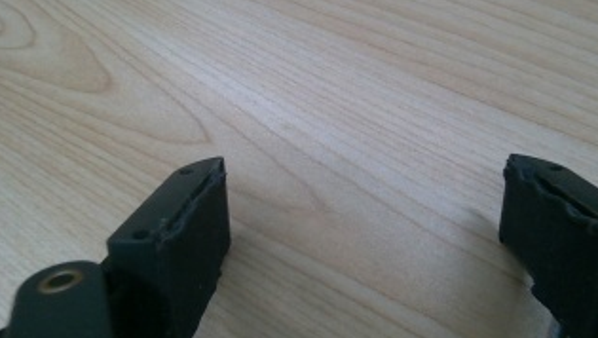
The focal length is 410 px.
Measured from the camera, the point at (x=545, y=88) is 124 millimetres away.
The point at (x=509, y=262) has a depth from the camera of 100 millimetres.
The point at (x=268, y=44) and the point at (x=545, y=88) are 91 millimetres apart.
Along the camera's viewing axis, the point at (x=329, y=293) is 100 millimetres out.
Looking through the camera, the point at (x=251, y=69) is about 134 millimetres away.
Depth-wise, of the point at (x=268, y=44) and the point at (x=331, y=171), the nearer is the point at (x=331, y=171).
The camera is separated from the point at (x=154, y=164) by 120 millimetres.
